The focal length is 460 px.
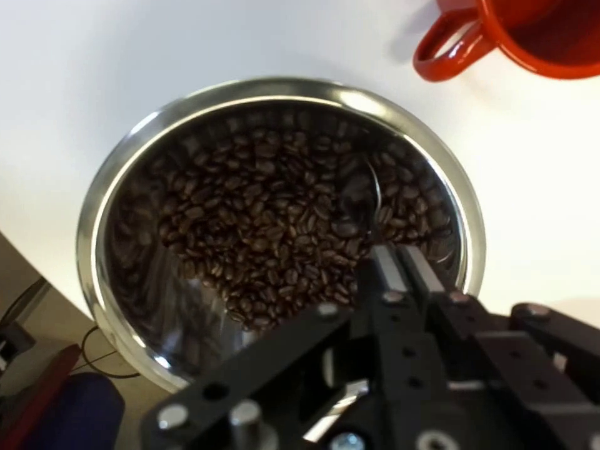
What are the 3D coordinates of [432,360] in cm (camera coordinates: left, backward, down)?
(-2.8, -9.4, 2.8)

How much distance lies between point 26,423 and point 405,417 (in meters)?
1.432

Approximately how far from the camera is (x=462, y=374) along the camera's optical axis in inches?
4.30

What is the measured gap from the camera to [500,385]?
0.303 ft

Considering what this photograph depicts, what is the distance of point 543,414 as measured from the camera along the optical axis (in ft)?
0.259

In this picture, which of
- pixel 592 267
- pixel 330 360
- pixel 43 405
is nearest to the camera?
pixel 330 360

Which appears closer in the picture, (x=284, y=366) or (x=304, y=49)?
(x=284, y=366)

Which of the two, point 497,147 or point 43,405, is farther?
point 43,405

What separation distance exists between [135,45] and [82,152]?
75 millimetres

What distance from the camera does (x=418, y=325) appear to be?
4.51 inches

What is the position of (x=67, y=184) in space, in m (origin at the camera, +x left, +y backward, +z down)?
(0.148, -0.295, -0.026)

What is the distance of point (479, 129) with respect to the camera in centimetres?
28.4

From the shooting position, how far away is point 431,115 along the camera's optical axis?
11.01 inches

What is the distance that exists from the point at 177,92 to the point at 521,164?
0.220m

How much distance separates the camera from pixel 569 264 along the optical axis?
1.090 ft

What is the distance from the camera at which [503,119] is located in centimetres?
28.1

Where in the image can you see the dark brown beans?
(285, 219)

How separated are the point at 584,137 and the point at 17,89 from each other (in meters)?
0.344
